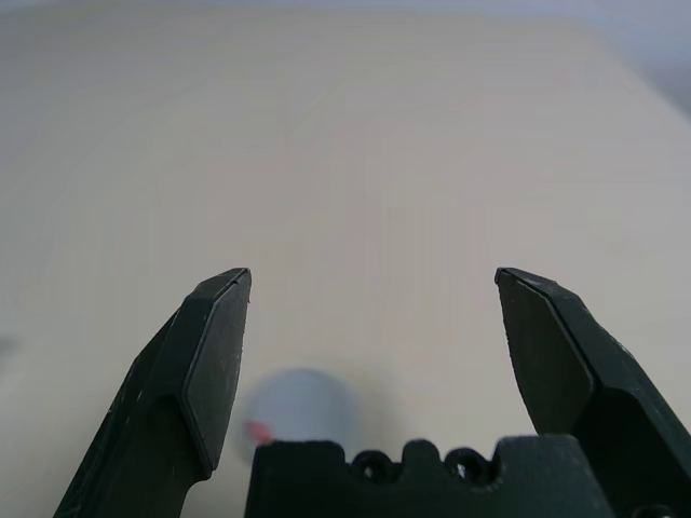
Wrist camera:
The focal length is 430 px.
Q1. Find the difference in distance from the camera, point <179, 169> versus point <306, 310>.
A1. By about 3.7 inches.

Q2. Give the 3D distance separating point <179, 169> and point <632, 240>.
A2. Roughly 13.2 inches in a straight line.

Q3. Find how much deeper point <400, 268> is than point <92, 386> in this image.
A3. Estimated 2.4 inches.

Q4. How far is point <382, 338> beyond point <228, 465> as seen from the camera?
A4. The gap is 2.1 inches.

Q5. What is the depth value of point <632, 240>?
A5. 11.3 inches.

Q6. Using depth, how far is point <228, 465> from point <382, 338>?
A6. Approximately 3.8 inches.

